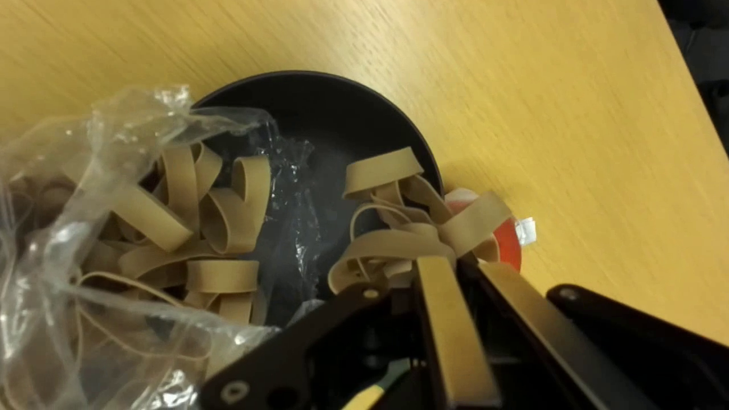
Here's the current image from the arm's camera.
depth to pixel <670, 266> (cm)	42
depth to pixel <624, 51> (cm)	33
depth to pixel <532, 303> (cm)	11
